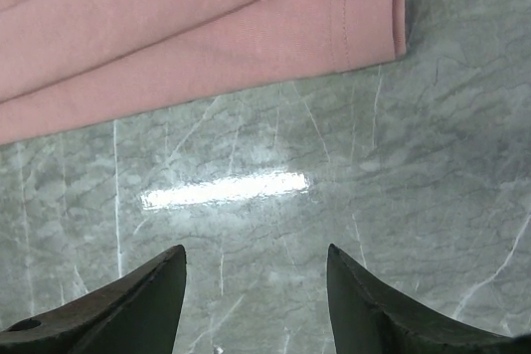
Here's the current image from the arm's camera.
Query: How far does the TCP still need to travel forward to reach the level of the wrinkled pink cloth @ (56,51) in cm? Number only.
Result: 12.6
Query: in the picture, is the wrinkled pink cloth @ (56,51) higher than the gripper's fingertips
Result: yes
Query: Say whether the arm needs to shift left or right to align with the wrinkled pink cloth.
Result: left
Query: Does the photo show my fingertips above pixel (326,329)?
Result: yes
